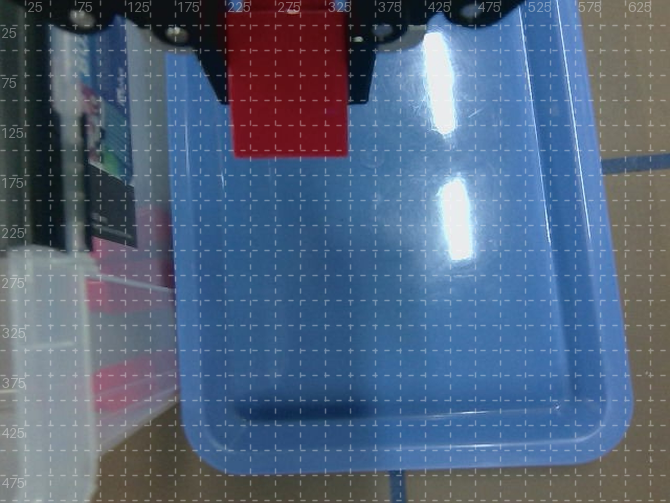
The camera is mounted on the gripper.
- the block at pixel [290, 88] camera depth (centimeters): 13.7
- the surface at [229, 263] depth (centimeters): 33.5
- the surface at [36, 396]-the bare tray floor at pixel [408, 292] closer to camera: surface at [36, 396]
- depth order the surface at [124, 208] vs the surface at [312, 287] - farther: surface at [312, 287]
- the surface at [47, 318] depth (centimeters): 17.2
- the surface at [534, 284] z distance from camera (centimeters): 30.8
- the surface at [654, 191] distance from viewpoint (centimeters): 30.3
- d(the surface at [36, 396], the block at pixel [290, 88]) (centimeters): 13.6
